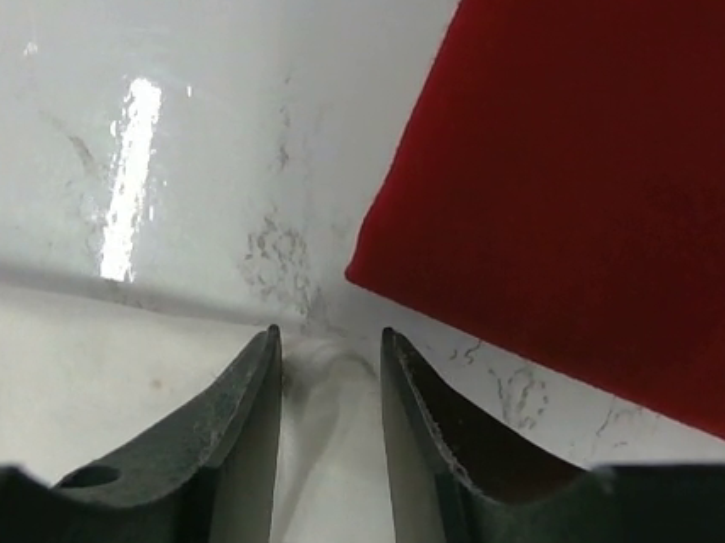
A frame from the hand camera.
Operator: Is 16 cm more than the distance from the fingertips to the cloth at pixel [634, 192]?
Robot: Yep
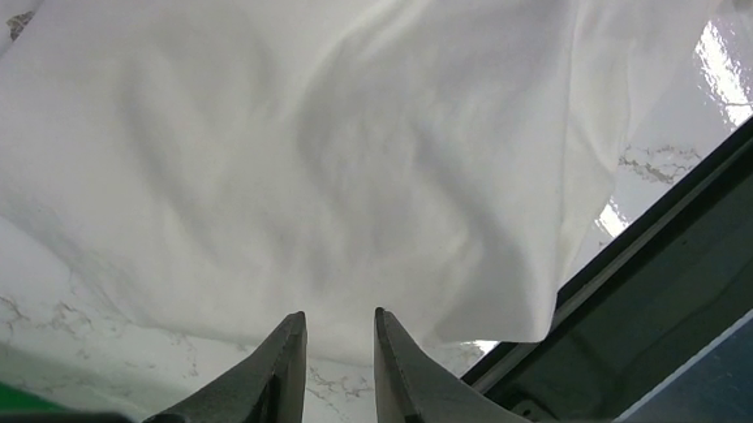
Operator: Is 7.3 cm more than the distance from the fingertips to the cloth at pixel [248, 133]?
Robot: Nope
